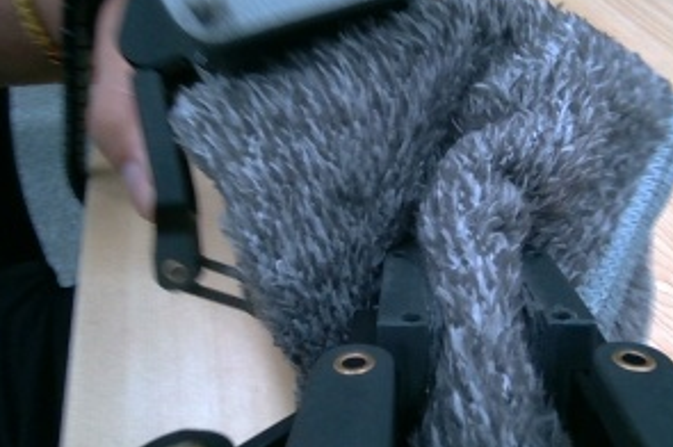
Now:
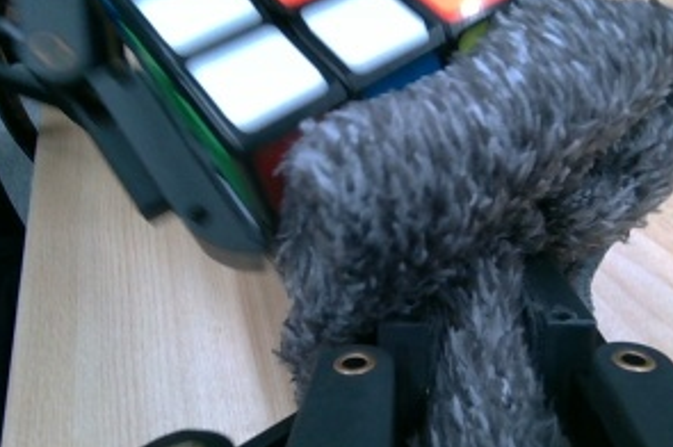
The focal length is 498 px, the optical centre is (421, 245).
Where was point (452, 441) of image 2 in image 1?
moved
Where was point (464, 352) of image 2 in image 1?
moved
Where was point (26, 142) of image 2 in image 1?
[79, 185]
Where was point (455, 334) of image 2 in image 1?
moved
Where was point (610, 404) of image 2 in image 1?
on the gripper
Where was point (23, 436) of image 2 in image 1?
out of view
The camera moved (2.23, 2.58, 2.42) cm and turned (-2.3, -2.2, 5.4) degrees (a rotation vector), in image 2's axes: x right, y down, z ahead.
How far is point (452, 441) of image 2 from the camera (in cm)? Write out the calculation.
In image 1: it moved, so can't triangulate
Depth ≈ 7.2 cm
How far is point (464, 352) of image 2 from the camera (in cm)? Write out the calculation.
In image 1: it moved, so can't triangulate
Depth ≈ 7.7 cm
